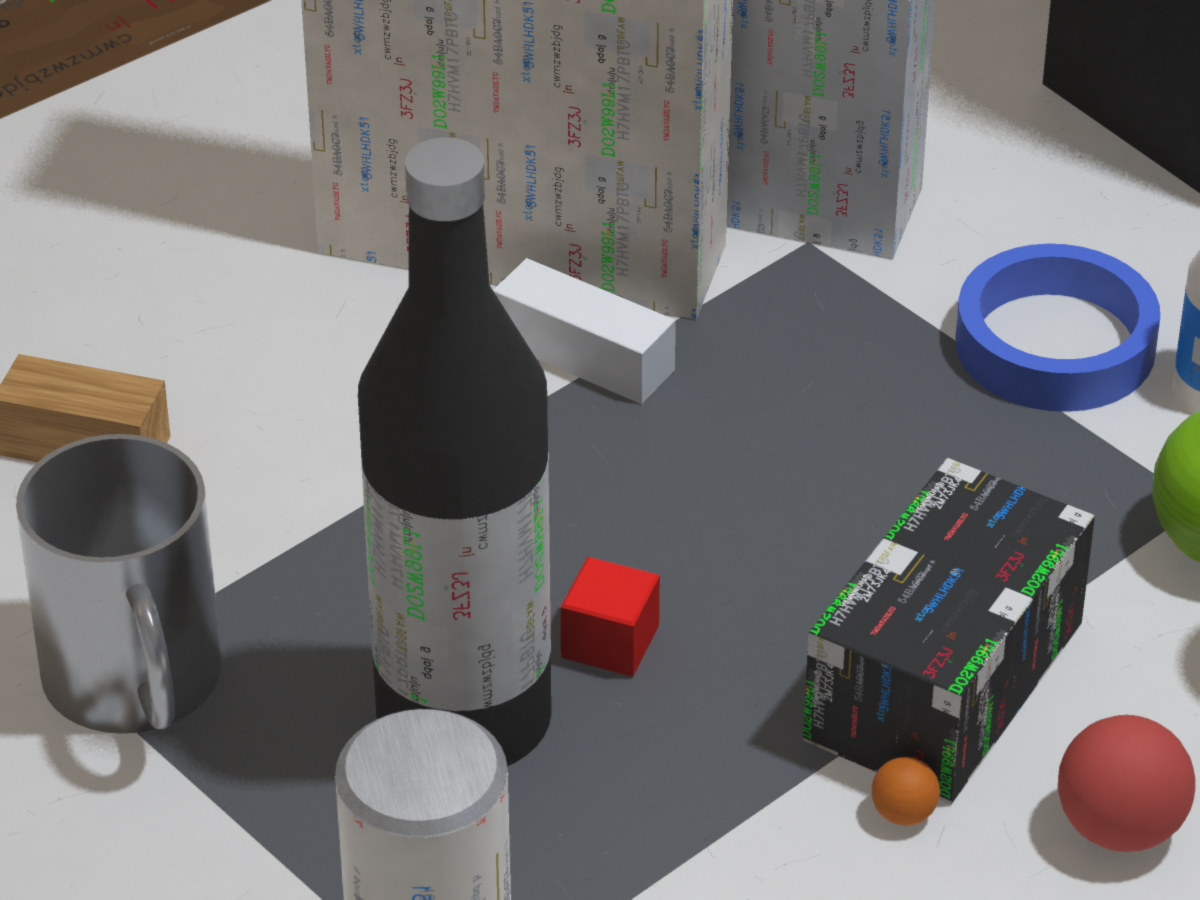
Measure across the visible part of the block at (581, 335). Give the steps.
True size: about 4.3 cm
Edge pixels: (566, 371), (601, 289)
Size in pixels = sqrt((601 - 566)^2 + (371 - 289)^2) = 89 px
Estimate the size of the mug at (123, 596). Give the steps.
True size: about 12.9 cm
Edge pixels: (101, 435), (143, 731)
Size in pixels = sqrt((143 - 101)^2 + (731 - 435)^2) = 299 px
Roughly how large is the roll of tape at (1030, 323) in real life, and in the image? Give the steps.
True size: about 9.5 cm
Edge pixels: (957, 314), (1157, 340)
Size in pixels = sqrt((1157 - 957)^2 + (340 - 314)^2) = 202 px
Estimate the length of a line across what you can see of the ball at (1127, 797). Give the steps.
True size: about 5.6 cm
Edge pixels: (1127, 715), (1127, 851)
Size in pixels = 851 - 715 = 136 px
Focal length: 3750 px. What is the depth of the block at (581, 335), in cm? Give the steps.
Depth = focal length * true size / size in pixels = 3750 * 4.3 / 89 = 181.2 cm
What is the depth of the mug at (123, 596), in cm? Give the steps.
Depth = focal length * true size / size in pixels = 3750 * 12.9 / 299 = 161.8 cm
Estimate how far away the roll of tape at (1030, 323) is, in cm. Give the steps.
Depth = focal length * true size / size in pixels = 3750 * 9.5 / 202 = 176.4 cm
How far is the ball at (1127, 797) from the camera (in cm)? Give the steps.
Depth = focal length * true size / size in pixels = 3750 * 5.6 / 136 = 154.4 cm
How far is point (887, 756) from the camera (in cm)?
158.7
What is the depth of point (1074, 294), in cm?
183.0
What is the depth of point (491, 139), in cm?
177.8
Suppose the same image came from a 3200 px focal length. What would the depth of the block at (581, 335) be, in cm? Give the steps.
Depth = focal length * true size / size in pixels = 3200 * 4.3 / 89 = 154.6 cm
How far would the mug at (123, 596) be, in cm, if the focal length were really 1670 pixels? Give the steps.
Depth = focal length * true size / size in pixels = 1670 * 12.9 / 299 = 72.1 cm
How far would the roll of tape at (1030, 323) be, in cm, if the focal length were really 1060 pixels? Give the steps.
Depth = focal length * true size / size in pixels = 1060 * 9.5 / 202 = 49.9 cm
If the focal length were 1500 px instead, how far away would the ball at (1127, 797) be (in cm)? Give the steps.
Depth = focal length * true size / size in pixels = 1500 * 5.6 / 136 = 61.8 cm
